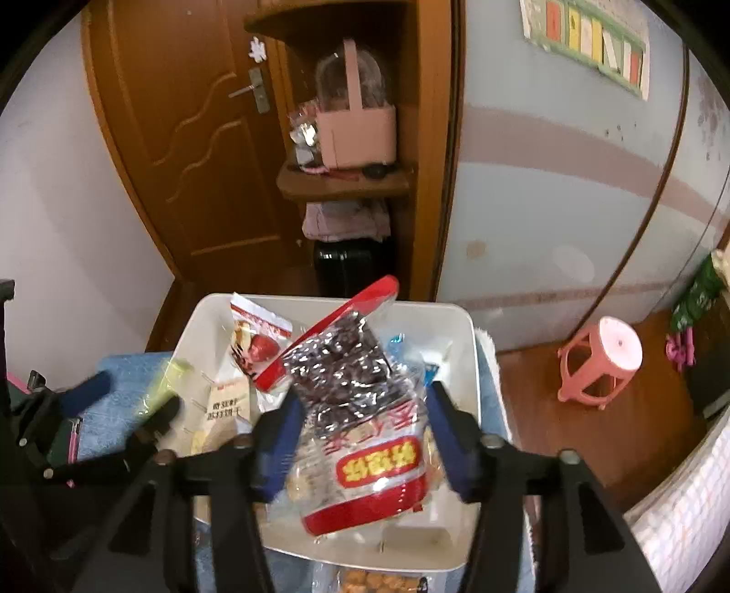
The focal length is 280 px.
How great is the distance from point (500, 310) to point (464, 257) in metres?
0.301

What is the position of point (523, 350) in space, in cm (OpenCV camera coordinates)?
(68.2, 15.5, 106.7)

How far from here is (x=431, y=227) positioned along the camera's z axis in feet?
1.776

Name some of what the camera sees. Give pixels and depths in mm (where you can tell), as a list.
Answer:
- white bin (470, 365): 242 mm
- red-and-clear snack bag (361, 411)

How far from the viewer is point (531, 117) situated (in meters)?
0.352

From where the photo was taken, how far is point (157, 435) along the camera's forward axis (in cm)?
10.5

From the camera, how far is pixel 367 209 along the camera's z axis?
871mm

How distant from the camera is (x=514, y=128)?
37.8cm

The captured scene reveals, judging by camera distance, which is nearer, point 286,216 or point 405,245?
point 405,245

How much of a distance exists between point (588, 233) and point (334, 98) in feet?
2.431

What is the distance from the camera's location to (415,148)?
1.402 feet

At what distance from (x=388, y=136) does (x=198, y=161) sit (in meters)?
0.886

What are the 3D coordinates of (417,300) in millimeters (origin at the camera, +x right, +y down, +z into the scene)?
(137, -37, 727)

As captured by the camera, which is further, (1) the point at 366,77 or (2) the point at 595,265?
(2) the point at 595,265

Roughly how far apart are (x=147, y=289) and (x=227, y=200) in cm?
63.6

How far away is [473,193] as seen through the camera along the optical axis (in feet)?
1.635

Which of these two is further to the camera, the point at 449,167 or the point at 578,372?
the point at 578,372

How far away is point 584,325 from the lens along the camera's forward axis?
0.954m
